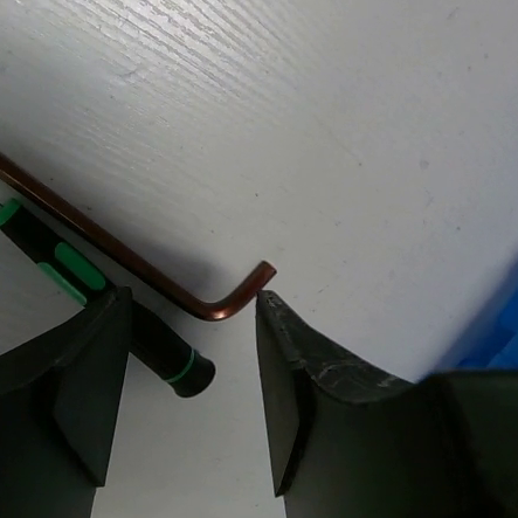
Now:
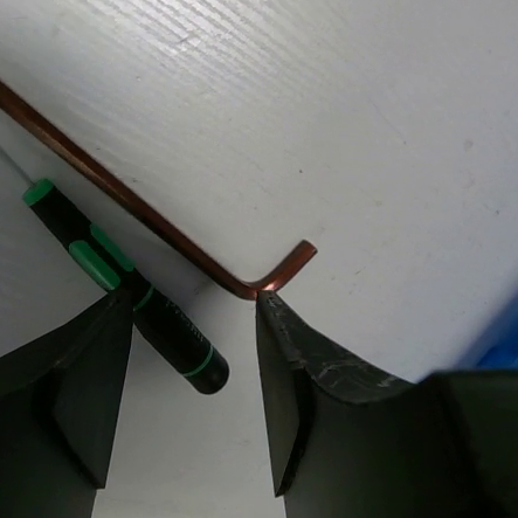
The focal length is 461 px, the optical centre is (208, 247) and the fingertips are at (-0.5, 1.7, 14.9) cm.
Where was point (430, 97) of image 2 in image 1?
[383, 120]
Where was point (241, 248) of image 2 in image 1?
[200, 270]
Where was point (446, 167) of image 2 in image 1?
[403, 187]
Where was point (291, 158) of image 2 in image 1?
[246, 182]
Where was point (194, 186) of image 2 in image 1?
[149, 212]
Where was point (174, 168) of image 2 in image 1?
[129, 195]
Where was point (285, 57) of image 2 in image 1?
[235, 86]
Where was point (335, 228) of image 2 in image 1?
[294, 249]
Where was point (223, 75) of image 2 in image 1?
[173, 104]
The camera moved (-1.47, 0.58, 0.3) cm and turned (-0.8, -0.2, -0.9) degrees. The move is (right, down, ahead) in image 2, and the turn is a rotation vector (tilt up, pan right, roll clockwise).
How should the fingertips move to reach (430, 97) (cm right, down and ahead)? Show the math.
Match in image 1: (383, 120)
Lens distortion: small
Without the rotation = (383, 120) rotated by (0.8, 0.2, 0.9) degrees = (388, 116)
Parallax in x = 388 - 430 = -42 px
Pixels from centre = 388 - 208 = 180 px
Depth = (focal length * move right - pixels from centre * move ahead) / parallax = (461 * (-1.47) - 180 * 0.3) / (-42) = (-677.67 - 54) / (-42) = -731.67 / (-42) = 17.4 cm
Right of the camera = (x - centre x) * depth / focal length = (430 - 208) * 17.4 / 461 = 8.4 cm
Down from the camera = (y - centre y) * depth / focal length = (97 - 247) * 17.4 / 461 = -5.7 cm
From the fingertips = (right, down, depth) - fingertips = (8.4, -5.7, 17.4) - (-0.5, 1.7, 14.9) = (8.9, -7.4, 2.5) cm
Would the fingertips close on that exact spot? no
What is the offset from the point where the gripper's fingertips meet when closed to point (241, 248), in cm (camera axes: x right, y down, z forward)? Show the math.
Match in image 1: (200, 270)
Lens distortion: small
Without the rotation = (200, 270) rotated by (0.8, 0.2, 0.9) degrees = (201, 263)
Parallax in x = 201 - 241 = -40 px
Pixels from centre = 201 - 208 = -7 px
Depth = (focal length * move right - pixels from centre * move ahead) / parallax = (461 * (-1.47) - (-7) * 0.3) / (-40) = (-677.67 - (-2.1)) / (-40) = -675.57 / (-40) = 16.9 cm
Right of the camera = (x - centre x) * depth / focal length = (241 - 208) * 16.9 / 461 = 1.2 cm
Down from the camera = (y - centre y) * depth / focal length = (248 - 247) * 16.9 / 461 = 0.0 cm
From the fingertips = (right, down, depth) - fingertips = (1.2, 0.0, 16.9) - (-0.5, 1.7, 14.9) = (1.7, -1.7, 2.0) cm
Would the fingertips close on that exact spot? no
